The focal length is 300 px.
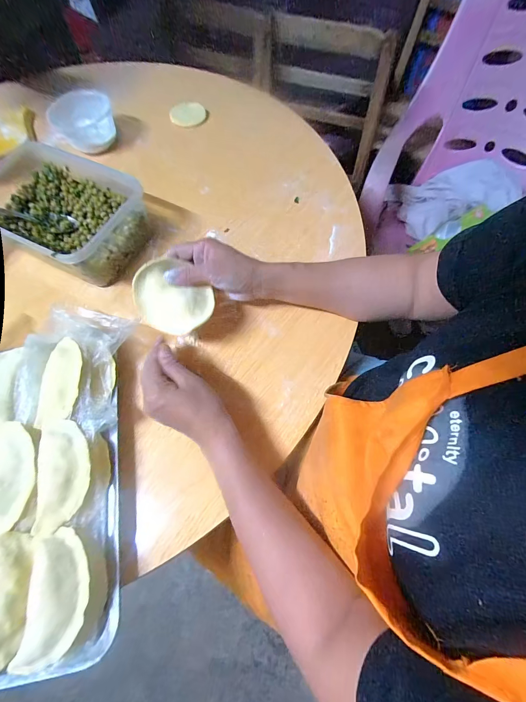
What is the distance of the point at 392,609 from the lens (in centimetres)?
16.6

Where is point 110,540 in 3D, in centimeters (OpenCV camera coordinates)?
(-16.4, 20.3, 32.3)

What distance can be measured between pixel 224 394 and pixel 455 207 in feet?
3.199

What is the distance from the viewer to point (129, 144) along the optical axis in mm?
585

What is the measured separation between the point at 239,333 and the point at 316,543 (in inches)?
10.44

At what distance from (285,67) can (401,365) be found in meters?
0.895

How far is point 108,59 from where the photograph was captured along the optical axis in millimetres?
706

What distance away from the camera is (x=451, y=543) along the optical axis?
0.163 m

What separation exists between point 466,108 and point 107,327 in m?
1.198

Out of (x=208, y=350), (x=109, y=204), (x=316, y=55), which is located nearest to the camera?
(x=208, y=350)

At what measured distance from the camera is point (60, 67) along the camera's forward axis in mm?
722

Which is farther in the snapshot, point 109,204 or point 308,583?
point 109,204

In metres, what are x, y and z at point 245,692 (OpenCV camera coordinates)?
(-0.051, 0.977, 0.862)

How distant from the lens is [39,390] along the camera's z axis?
36.3 centimetres

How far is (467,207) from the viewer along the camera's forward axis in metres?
0.929

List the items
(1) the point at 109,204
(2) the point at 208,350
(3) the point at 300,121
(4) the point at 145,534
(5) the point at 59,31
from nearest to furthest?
(4) the point at 145,534 < (2) the point at 208,350 < (1) the point at 109,204 < (3) the point at 300,121 < (5) the point at 59,31

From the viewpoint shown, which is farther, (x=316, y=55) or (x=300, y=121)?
(x=316, y=55)

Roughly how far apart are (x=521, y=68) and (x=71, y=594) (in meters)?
1.480

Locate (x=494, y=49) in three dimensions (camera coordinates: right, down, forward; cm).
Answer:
(63.9, -83.3, 83.2)

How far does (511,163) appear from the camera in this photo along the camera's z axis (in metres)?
0.922

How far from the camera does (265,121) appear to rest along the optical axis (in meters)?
0.568

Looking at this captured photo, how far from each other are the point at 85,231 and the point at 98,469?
1.225 ft

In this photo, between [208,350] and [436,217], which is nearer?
[208,350]
